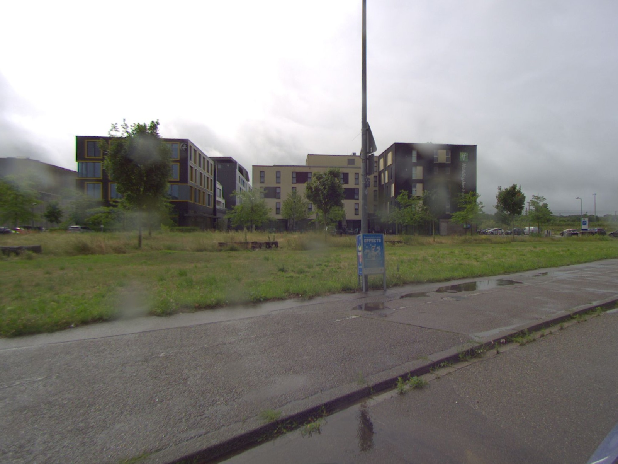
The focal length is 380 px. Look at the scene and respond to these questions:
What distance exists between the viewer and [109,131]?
19704mm

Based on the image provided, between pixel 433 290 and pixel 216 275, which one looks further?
pixel 216 275

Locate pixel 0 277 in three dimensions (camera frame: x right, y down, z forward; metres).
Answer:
(-8.10, 1.13, 10.50)

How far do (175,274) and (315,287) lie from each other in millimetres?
4643

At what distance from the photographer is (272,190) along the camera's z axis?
3025 inches

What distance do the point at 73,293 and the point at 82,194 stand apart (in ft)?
194

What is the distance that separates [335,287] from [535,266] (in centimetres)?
894

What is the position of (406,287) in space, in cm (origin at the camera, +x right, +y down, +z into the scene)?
(233, 127, 905)

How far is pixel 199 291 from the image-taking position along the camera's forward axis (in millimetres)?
7944

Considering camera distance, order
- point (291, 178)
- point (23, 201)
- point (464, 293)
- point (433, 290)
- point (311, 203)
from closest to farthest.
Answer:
point (464, 293)
point (433, 290)
point (311, 203)
point (23, 201)
point (291, 178)

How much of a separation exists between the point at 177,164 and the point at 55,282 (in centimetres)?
6037

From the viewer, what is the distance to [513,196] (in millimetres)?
38609

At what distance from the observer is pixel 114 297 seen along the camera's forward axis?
22.8 feet

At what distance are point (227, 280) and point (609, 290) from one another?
896cm

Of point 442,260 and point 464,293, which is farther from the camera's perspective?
point 442,260

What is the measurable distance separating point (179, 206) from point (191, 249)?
48.0 meters

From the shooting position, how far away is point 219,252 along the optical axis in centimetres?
2018

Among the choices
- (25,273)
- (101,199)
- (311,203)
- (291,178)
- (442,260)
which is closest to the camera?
(25,273)

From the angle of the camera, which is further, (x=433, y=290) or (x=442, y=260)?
(x=442, y=260)

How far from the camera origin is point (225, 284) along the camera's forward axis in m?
8.98

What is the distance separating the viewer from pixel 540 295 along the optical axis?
778cm

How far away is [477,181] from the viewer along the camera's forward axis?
69167 mm

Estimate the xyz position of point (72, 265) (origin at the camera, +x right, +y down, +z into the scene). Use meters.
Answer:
(-8.25, 1.12, 13.87)
